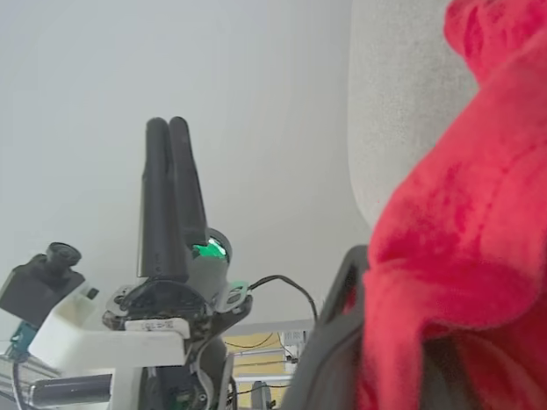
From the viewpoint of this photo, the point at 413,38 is 11.6 inches away.
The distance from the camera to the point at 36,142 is 26.9 inches.
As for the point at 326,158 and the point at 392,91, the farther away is the point at 326,158.
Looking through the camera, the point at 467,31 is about 6.0 inches away.
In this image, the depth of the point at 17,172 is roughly 27.3 inches.
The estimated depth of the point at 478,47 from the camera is 5.9 inches.
